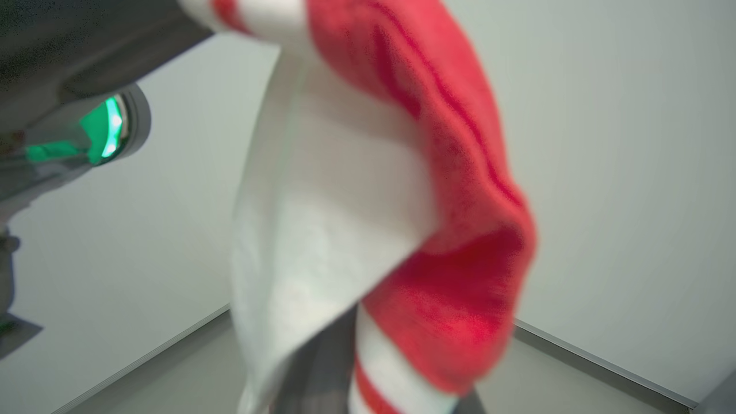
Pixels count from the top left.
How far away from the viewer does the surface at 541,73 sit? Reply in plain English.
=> It's roughly 0.469 m from the lens.
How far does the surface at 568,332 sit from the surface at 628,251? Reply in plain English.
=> They're about 0.218 m apart.
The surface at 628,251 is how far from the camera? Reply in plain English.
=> 0.478 m from the camera.
